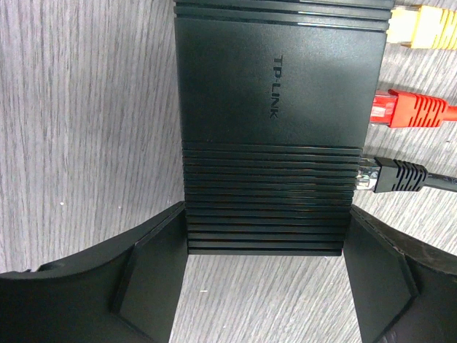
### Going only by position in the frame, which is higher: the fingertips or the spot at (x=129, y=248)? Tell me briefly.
In the frame, the fingertips appear higher than the spot at (x=129, y=248).

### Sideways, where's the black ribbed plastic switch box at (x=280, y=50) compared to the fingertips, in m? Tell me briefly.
About 0.006 m to the right.

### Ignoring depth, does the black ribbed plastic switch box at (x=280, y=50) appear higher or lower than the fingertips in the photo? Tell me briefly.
The black ribbed plastic switch box at (x=280, y=50) is higher in the photo.

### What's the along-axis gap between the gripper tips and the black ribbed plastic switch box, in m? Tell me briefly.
The black ribbed plastic switch box: 0.006 m.

